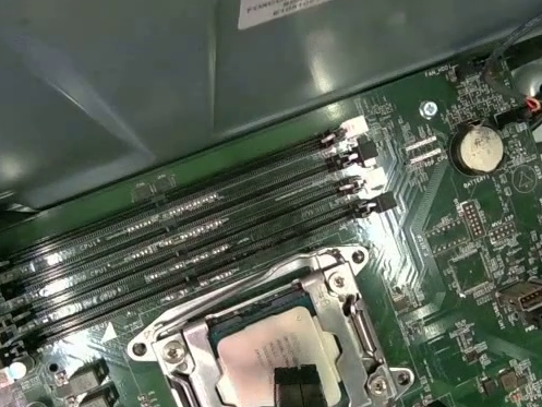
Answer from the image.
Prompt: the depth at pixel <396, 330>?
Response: 18.1 centimetres

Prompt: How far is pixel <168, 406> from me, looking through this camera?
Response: 16.7 centimetres

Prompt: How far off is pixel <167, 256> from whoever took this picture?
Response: 16.7 centimetres

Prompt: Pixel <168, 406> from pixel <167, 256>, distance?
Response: 5.9 centimetres

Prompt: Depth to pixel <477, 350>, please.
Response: 18.7 centimetres

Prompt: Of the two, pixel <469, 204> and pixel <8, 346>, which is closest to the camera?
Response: pixel <8, 346>

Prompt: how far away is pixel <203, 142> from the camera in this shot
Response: 16.0 centimetres

